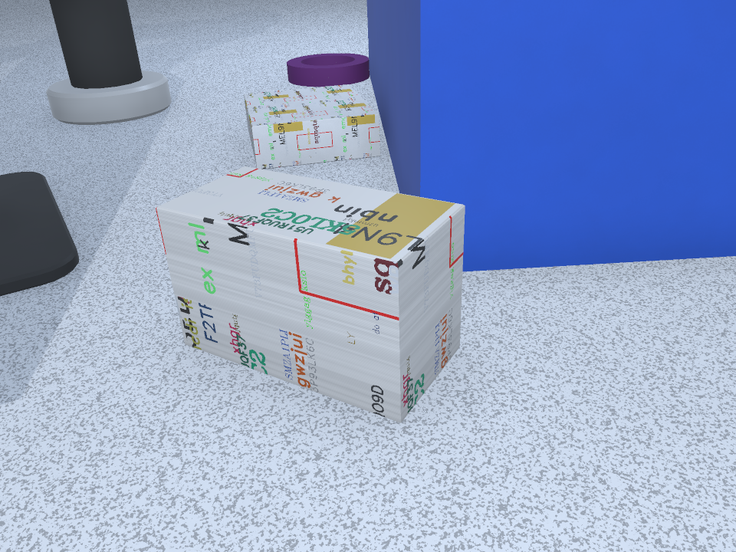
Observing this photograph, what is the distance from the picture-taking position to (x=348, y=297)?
247 mm

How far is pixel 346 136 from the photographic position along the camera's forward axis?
560 mm

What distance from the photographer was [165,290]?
373 mm

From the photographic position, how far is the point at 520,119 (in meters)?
0.335

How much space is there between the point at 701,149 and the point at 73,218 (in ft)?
1.397

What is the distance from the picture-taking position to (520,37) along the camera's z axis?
31.5 cm

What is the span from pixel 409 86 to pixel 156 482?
0.844ft

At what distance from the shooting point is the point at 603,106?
1.096 ft

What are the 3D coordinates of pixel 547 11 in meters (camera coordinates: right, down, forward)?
(0.088, -0.130, 0.310)

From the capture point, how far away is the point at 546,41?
317 millimetres

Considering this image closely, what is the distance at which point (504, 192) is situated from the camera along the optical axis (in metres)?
0.355

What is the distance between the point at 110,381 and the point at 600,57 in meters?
0.291

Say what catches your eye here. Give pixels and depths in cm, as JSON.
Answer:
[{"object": "box", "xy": [320, 283], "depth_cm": 25.2}]

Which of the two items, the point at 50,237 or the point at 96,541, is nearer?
the point at 96,541

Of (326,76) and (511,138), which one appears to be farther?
(326,76)

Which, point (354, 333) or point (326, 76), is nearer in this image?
point (354, 333)

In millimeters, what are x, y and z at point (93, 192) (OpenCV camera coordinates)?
(-228, -70, 524)

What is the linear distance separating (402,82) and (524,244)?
13.7cm
